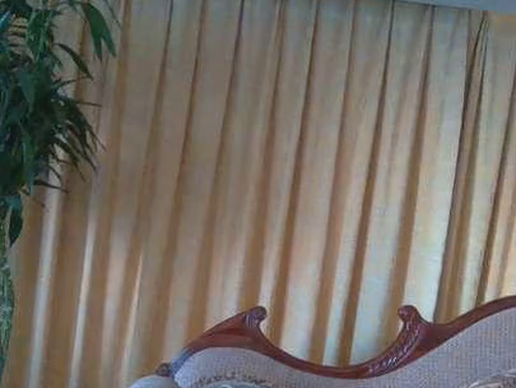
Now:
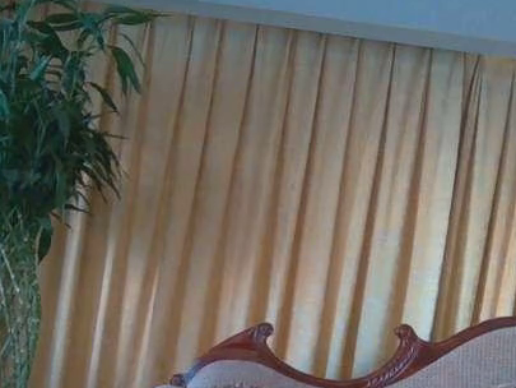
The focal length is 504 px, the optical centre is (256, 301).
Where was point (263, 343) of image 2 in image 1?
[256, 329]
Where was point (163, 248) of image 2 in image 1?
[147, 227]
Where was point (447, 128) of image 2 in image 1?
[451, 92]
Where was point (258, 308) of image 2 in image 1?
[250, 290]
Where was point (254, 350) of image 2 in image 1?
[246, 336]
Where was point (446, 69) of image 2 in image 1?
[449, 28]
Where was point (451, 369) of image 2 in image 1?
[459, 352]
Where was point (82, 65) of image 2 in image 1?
[49, 25]
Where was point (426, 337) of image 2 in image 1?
[430, 318]
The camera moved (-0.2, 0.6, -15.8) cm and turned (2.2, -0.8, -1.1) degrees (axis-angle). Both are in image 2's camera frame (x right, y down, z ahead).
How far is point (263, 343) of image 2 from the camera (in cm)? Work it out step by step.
Match in image 1: (256, 329)
Lens distortion: small
Without the rotation = (256, 329) rotated by (-2.2, 0.8, 1.1) degrees = (262, 349)
Disparity in y = 349 - 343 = 6 px, too small to triangulate
Depth ≈ 202.2 cm
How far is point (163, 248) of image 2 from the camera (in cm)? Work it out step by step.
Match in image 1: (147, 227)
Lens distortion: small
Without the rotation = (147, 227) rotated by (-2.2, 0.8, 1.1) degrees = (156, 245)
Disparity in x = 156 - 163 = -7 px, too small to triangulate
Depth ≈ 257.4 cm
